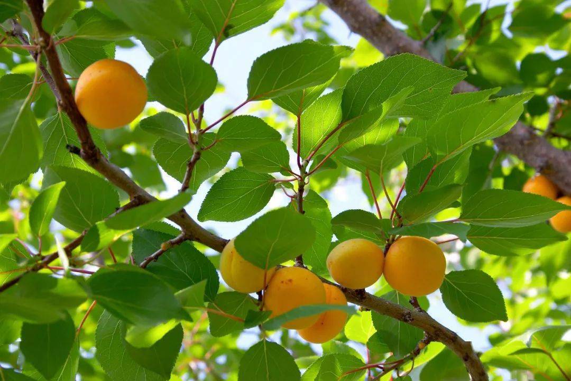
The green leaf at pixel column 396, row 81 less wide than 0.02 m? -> No
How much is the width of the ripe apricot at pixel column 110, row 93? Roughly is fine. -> 4 cm
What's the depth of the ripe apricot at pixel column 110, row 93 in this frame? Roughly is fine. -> 47 cm
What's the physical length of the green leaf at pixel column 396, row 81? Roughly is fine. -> 8 cm
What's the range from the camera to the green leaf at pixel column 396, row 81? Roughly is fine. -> 55 cm
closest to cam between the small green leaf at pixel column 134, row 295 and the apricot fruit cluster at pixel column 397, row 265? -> The small green leaf
